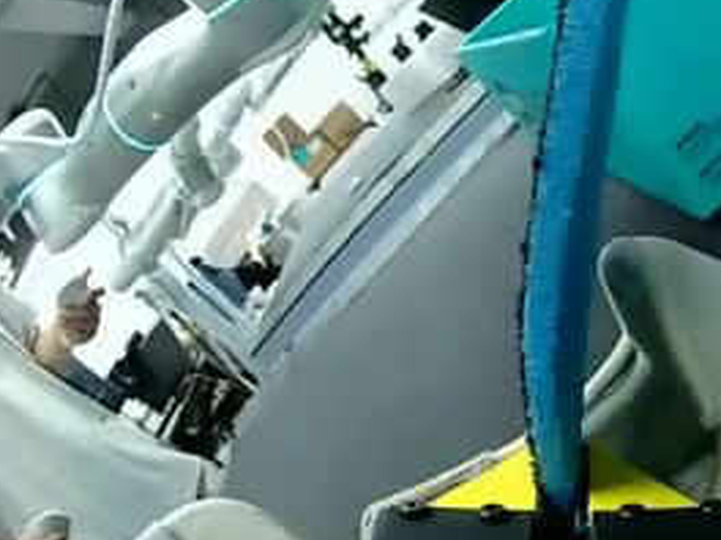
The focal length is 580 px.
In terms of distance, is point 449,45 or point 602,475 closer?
point 602,475

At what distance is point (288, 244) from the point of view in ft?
15.001

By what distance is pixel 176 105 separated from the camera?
52.6cm

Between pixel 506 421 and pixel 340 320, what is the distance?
1.662ft

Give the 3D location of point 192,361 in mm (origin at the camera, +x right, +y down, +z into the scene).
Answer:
(-757, 390, 2435)

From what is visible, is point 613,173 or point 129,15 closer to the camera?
point 613,173

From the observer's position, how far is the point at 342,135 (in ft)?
14.610

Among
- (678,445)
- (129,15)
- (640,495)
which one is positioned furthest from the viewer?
(129,15)

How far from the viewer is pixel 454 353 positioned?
0.439 meters

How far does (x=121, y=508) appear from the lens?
87.3cm

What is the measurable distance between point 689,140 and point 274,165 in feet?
14.827

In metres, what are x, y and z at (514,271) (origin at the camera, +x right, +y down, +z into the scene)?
(0.122, 0.001, 0.442)

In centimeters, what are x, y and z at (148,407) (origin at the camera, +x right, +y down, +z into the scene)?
(-196.0, 118.6, 480.1)

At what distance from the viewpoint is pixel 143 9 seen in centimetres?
446.2

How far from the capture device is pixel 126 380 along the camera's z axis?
4.486 m

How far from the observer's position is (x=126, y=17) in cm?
440.3

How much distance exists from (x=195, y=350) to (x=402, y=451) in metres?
2.168

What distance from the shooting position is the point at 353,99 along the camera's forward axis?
4407 millimetres

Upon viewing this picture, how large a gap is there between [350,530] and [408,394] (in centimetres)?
12.3

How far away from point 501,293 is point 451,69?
1.508 meters

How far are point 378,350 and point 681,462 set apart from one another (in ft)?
1.501

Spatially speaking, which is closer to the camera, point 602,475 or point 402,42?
point 602,475

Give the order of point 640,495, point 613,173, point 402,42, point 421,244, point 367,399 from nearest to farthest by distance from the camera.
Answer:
point 640,495 → point 613,173 → point 367,399 → point 421,244 → point 402,42
